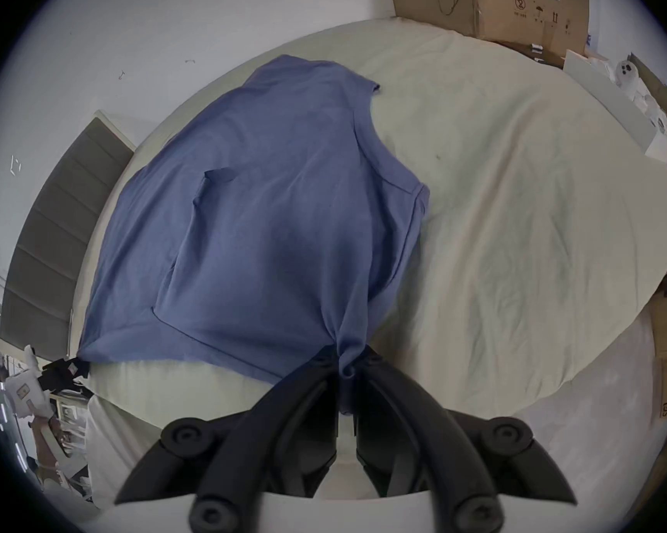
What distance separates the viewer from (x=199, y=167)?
0.26 metres

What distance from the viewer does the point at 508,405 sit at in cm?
8.1

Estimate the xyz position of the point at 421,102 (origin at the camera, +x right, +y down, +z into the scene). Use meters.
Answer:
(0.093, -0.176, 0.179)

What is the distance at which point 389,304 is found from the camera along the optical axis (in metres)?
0.12

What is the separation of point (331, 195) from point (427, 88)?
195 millimetres

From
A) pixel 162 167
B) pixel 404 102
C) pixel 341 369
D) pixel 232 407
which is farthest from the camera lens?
pixel 162 167

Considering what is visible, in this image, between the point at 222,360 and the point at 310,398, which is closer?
the point at 310,398

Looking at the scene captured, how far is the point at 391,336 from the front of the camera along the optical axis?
0.12m

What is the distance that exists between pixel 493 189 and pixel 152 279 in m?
0.36

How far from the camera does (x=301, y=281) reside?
0.485ft

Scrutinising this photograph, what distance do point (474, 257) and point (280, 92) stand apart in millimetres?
343

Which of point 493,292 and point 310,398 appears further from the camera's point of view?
point 493,292

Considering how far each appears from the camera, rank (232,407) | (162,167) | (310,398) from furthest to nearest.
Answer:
(162,167), (232,407), (310,398)

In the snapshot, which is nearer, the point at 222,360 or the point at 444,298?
the point at 444,298

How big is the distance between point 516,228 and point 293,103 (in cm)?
28.9

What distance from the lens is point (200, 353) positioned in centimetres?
15.7

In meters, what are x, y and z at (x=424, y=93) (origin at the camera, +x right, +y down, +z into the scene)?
(0.103, -0.198, 0.184)

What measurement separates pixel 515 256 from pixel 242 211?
21.8 centimetres

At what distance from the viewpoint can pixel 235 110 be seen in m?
0.28

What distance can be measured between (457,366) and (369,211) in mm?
113

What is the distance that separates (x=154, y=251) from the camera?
0.23 m

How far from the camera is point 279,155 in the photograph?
20.2 cm

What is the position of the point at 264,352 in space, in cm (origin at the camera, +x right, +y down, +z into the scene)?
(-4.8, 6.0, 14.2)
